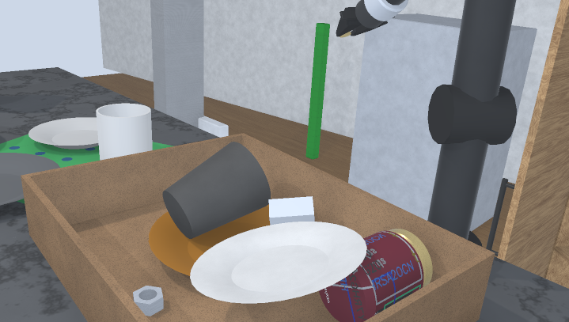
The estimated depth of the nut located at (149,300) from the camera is 45.8 cm.
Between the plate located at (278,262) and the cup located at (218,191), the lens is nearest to the plate.
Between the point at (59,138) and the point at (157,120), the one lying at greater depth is the point at (157,120).
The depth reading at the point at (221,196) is 55.0 cm.
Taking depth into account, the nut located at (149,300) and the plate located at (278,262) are 12.4 cm apart.
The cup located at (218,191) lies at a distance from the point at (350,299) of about 19.3 cm.
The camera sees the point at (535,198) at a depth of 98.0 cm.
